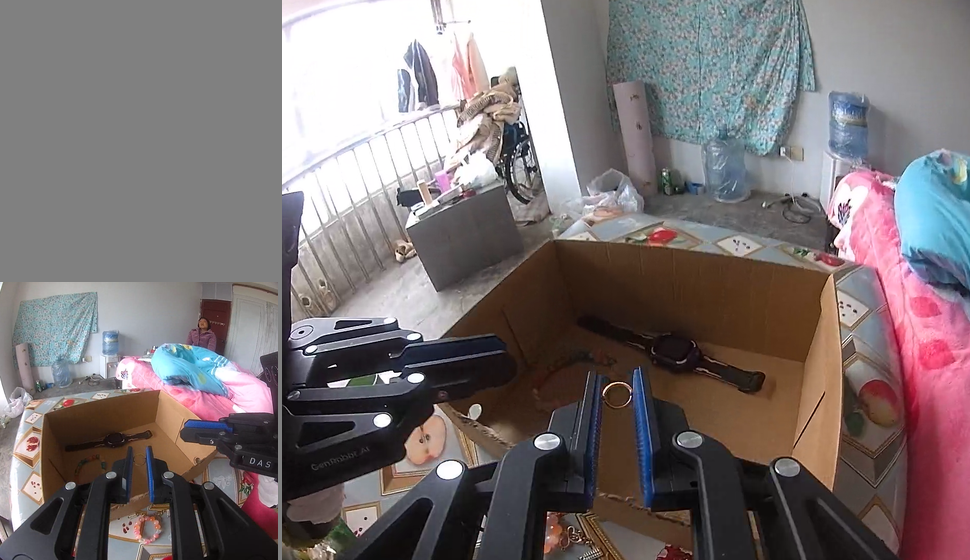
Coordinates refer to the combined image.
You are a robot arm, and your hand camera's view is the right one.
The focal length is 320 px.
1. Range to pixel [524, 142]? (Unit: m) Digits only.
2.054
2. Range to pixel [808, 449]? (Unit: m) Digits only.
0.171
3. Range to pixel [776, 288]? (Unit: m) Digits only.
0.271
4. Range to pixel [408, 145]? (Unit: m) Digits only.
1.993
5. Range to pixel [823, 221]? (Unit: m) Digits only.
1.582
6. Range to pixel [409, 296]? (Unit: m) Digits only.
1.547
